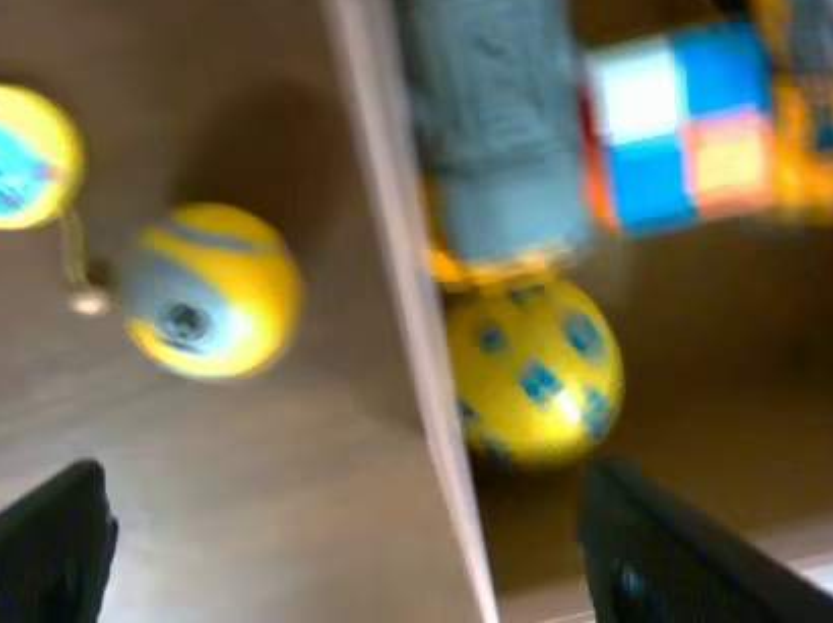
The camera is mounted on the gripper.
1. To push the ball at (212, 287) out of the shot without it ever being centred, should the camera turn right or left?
right
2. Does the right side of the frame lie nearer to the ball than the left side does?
no
